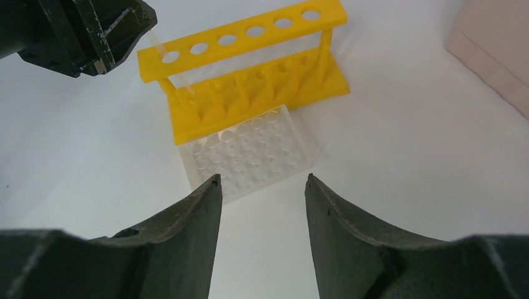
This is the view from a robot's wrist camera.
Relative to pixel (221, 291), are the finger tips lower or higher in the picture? higher
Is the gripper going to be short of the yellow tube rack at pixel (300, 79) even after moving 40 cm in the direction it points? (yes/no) no
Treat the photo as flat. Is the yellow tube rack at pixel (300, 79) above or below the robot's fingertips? above
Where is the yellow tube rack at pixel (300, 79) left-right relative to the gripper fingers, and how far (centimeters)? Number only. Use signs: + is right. 4.6
